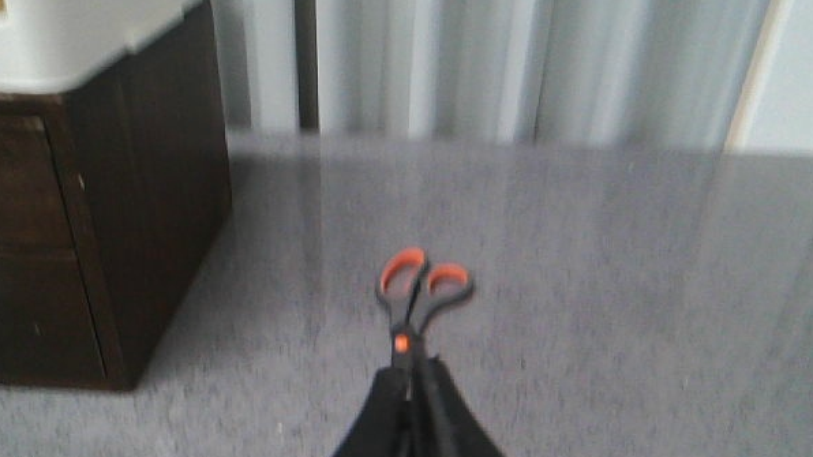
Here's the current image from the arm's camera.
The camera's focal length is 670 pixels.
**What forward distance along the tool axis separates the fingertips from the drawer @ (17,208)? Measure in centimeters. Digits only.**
24.0

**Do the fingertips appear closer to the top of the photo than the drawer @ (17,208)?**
No.

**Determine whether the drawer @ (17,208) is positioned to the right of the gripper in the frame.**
No.

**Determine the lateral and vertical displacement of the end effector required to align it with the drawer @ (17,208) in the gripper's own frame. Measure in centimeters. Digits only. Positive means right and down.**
-20.8, 4.3

